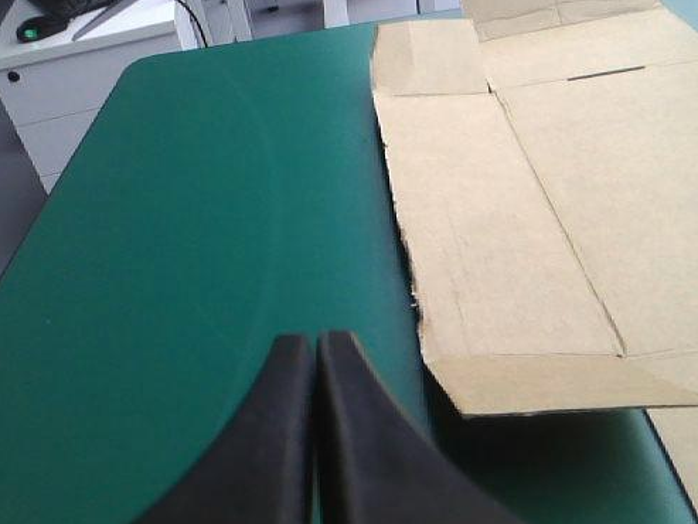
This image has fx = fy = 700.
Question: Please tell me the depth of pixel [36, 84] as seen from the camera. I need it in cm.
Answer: 151.0 centimeters

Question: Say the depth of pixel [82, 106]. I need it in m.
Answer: 1.577 meters

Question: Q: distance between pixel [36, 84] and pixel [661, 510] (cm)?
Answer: 154.3 centimeters

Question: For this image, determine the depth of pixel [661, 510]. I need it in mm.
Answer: 304 millimeters

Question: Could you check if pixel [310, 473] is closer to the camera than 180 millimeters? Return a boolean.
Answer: true

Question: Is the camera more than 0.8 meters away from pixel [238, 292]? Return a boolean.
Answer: false

